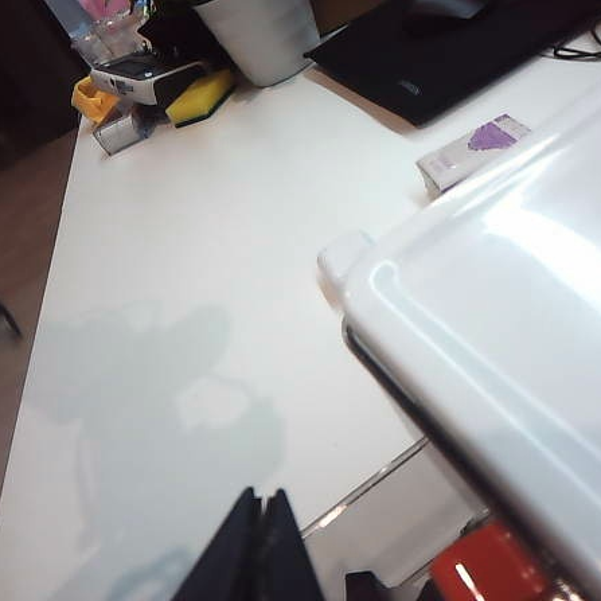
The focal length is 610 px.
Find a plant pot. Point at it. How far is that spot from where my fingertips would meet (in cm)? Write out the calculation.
Where the fingertips would meet: pixel (266, 514), depth ~ 9.6 cm
Plant pot: pixel (264, 23), depth ~ 82.5 cm
Forward = object depth - fingertip depth = 82.5 - 9.6 = 72.9 cm
Right of the fingertips ~ -7.1 cm
Down from the fingertips ~ -37.7 cm
Total distance = sqrt(forward**2 + right**2 + down**2) = sqrt(72.9**2 + (-7.1)**2 + (-37.7)**2) = 82.4 cm
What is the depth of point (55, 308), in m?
0.62
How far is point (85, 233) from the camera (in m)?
0.75
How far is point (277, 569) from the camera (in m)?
0.08
